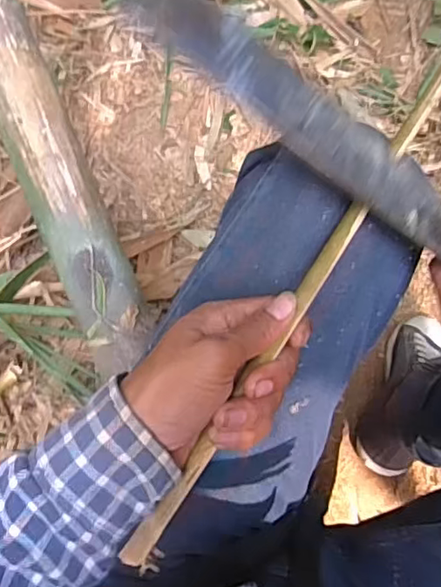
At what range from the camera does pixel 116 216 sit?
3.285ft

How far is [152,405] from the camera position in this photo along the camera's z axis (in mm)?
283

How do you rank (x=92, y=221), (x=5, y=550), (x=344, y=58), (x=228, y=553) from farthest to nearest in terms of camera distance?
(x=344, y=58)
(x=92, y=221)
(x=228, y=553)
(x=5, y=550)

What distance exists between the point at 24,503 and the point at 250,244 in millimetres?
193

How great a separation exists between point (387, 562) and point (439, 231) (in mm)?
253

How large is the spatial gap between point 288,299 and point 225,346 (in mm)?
52

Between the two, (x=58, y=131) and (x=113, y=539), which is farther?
(x=58, y=131)

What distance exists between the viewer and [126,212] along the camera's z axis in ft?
3.340

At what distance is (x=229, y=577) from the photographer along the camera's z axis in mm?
387

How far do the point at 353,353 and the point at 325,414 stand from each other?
51mm

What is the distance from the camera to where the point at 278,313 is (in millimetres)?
315

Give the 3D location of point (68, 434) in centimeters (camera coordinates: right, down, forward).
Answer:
(-7.6, 7.0, 28.9)

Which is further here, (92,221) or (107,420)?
(92,221)

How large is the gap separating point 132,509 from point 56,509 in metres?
0.037

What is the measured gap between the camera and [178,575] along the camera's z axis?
0.395 metres

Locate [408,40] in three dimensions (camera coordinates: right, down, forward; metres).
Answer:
(0.440, -0.593, 1.340)

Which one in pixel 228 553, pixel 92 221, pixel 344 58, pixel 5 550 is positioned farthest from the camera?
pixel 344 58

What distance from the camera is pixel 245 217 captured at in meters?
0.371

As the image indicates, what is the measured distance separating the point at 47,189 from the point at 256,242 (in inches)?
11.77

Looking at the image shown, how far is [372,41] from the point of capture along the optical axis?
52.97 inches

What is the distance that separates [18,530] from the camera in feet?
0.937

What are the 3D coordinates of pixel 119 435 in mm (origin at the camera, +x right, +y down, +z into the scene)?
(-49, 69, 280)

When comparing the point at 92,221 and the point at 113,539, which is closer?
the point at 113,539
